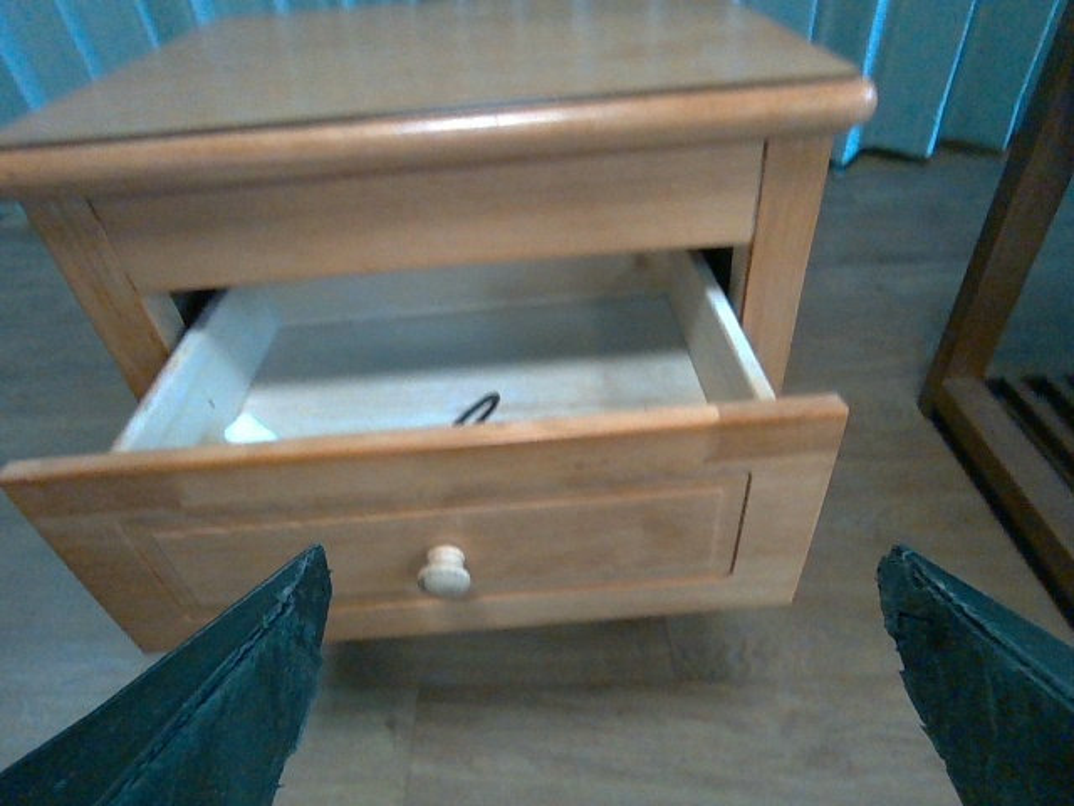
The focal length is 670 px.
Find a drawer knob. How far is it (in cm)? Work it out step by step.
Pixel: (445, 578)
Edges: (444, 546), (444, 596)
Size in the image = 596 - 546 = 50 px
Real size: about 2.4 cm
Depth = focal length * real size / size in the image = 670 * 2.4 / 50 = 32.2 cm
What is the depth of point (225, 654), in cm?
7.4
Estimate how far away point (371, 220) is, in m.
0.378
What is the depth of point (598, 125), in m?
0.340
